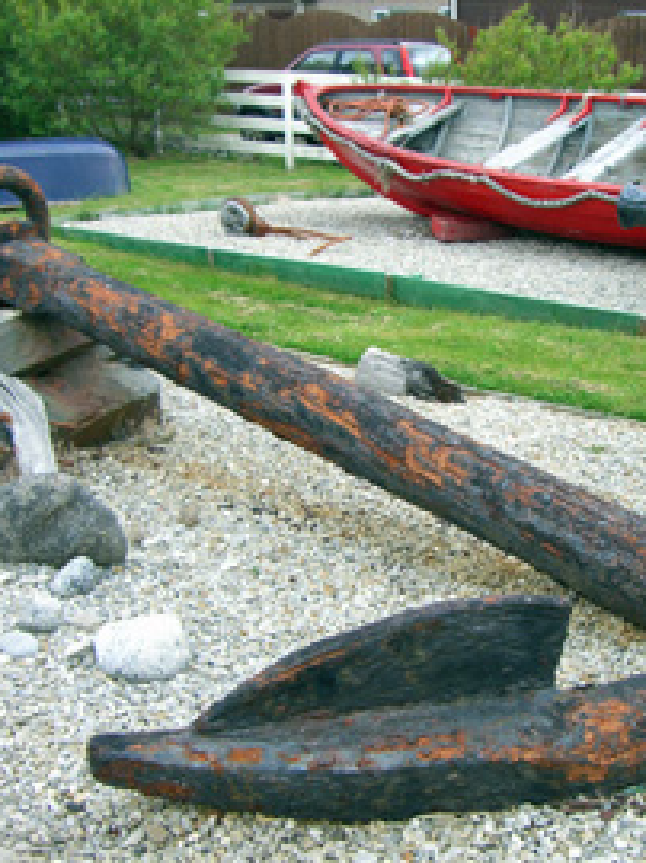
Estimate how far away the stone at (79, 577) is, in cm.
375.3
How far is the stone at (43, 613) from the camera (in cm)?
353.2
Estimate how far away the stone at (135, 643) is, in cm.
330.4
